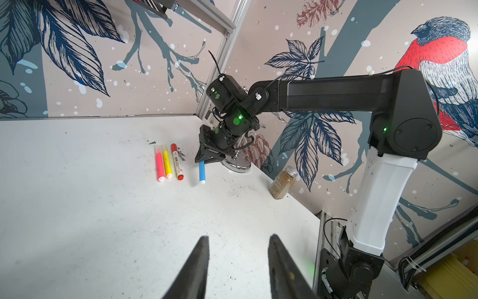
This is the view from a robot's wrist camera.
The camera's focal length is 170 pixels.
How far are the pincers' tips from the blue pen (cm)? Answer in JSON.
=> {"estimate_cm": 38.8}
